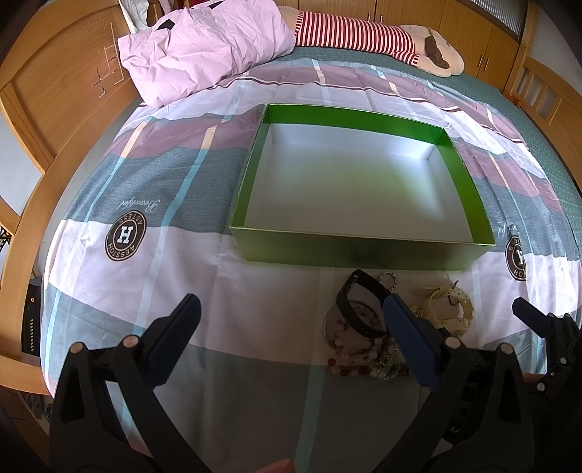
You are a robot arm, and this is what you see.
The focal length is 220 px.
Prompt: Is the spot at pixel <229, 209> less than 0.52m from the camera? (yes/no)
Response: Yes.

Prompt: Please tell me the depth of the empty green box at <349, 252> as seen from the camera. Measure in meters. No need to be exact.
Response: The empty green box at <349, 252> sits about 0.20m away.

